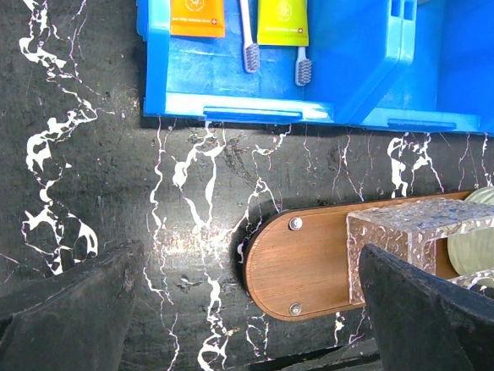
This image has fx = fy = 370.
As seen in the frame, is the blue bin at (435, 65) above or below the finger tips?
above

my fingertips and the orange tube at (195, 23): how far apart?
21 cm

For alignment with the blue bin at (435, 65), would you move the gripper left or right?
right

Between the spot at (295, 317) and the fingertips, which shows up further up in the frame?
the fingertips

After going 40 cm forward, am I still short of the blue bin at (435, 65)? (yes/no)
no

